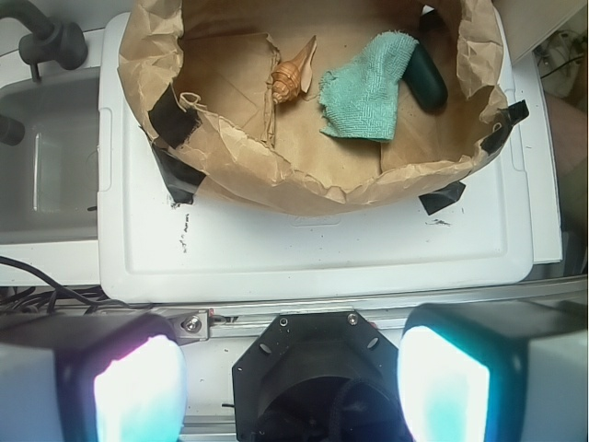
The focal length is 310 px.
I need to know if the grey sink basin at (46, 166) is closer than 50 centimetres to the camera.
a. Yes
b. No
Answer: a.
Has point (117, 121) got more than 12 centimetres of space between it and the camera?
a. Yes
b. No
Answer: a.
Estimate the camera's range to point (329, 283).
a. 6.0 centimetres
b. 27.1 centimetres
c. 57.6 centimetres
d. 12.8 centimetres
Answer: b.
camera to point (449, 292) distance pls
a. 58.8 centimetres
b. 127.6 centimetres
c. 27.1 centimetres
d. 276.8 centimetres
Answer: c.
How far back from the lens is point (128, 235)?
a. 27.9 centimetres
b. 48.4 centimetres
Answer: a.
